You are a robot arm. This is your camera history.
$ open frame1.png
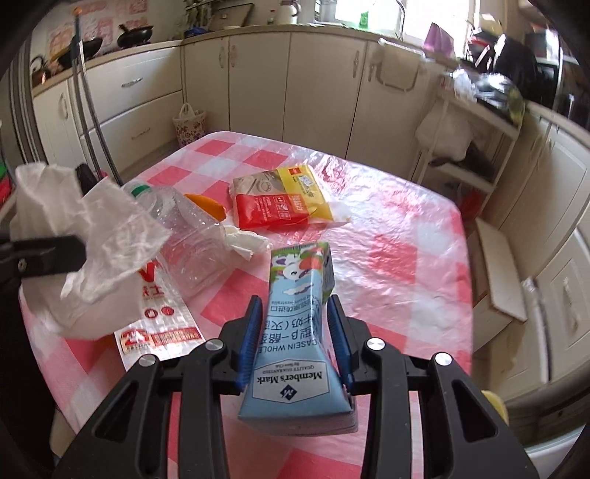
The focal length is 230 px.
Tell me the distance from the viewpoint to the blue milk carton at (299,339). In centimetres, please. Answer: 8.9 centimeters.
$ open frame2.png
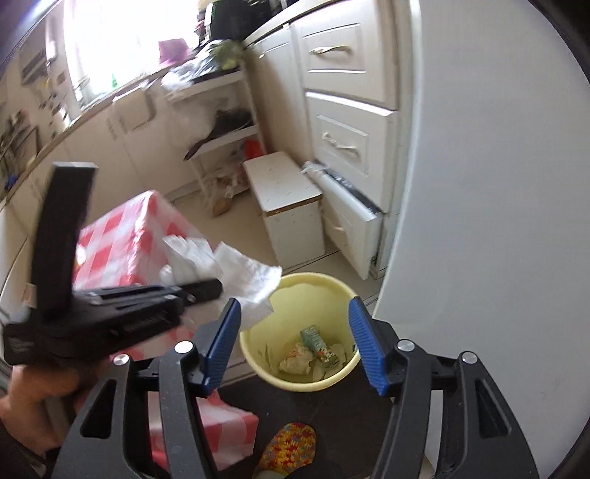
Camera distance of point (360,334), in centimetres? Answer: 9.3 centimeters.
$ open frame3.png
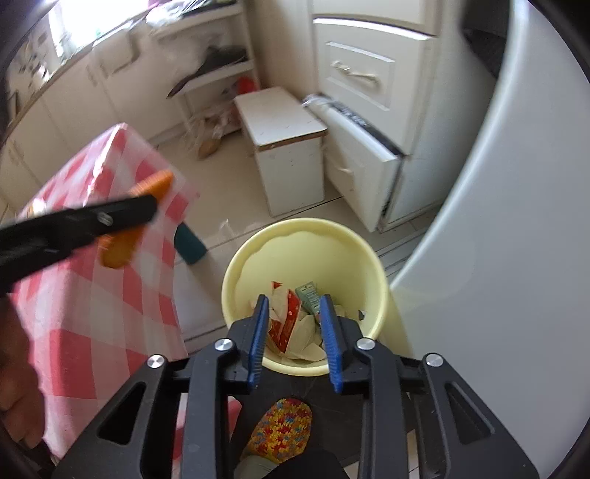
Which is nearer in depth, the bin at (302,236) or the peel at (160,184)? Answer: The peel.
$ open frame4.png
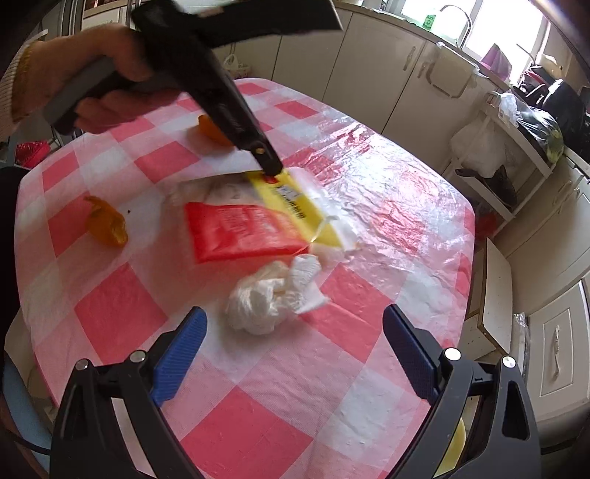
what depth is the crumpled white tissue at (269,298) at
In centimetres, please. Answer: 11.9 centimeters.
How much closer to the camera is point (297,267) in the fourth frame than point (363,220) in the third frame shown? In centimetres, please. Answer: 39.2 centimeters.
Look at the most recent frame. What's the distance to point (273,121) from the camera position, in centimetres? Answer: 27.4 centimeters.
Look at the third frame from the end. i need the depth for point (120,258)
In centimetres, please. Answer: 28.8 centimeters.
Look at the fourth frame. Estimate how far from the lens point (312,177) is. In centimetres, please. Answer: 21.6 centimeters.
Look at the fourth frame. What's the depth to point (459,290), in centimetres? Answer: 17.8 centimeters.
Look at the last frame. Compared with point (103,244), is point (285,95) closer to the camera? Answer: No.
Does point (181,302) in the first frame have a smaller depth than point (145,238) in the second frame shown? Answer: Yes.
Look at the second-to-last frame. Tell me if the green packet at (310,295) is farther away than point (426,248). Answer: Yes.
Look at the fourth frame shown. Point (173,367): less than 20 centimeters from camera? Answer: Yes.
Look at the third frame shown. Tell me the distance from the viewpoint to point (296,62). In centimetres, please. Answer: 50.1 centimeters.
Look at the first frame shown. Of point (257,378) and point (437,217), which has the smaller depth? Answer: Point (257,378).
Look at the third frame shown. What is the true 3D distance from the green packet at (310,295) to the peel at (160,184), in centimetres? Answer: 39.3 centimeters.
